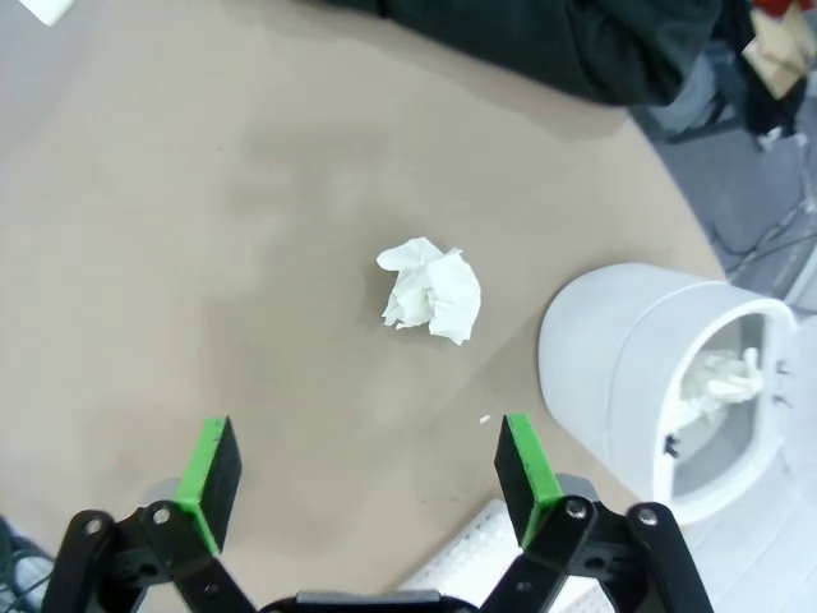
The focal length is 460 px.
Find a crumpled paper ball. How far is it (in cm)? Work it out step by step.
Location: (433, 291)
Opposite edges: (416, 326), (437, 248)
Apparent span = √((437 - 416)² + (326 - 248)²) = 81 px
Real span ≈ 5.0 cm
Distance from the camera = focal length · real span / apparent span = 460 · 5.0 / 81 = 28.4 cm
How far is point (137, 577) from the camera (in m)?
0.082
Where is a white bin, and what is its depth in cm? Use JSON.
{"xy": [624, 369], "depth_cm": 22.7}
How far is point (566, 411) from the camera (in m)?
0.297
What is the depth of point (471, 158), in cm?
28.1
